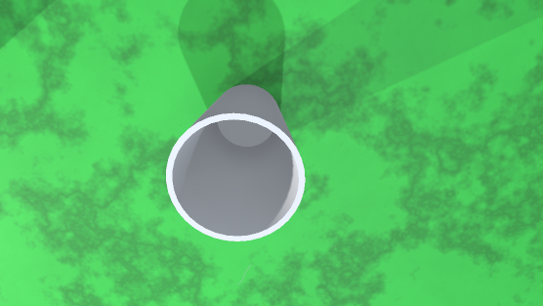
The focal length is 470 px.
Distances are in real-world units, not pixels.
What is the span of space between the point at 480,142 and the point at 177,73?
0.707ft

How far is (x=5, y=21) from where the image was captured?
304 mm

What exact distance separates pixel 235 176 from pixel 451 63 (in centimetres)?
16.1

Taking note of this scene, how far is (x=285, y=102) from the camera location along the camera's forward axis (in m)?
0.323

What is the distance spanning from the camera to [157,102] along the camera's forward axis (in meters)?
0.323

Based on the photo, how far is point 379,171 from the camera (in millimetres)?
341

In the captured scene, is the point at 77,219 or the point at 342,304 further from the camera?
the point at 342,304

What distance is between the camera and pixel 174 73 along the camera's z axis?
1.038 feet

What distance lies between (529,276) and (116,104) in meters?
0.339

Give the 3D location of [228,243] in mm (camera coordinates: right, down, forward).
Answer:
(-33, 70, 361)

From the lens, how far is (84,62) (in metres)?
0.313

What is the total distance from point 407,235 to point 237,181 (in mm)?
151

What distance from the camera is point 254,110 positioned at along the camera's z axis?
0.741 feet

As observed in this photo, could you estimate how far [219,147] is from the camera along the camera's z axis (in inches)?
12.19

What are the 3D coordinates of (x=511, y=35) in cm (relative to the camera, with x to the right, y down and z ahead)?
(15.6, -7.6, 30.8)

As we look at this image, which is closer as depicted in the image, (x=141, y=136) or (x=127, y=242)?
(x=141, y=136)

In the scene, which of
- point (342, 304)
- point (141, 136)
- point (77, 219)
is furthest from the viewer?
point (342, 304)
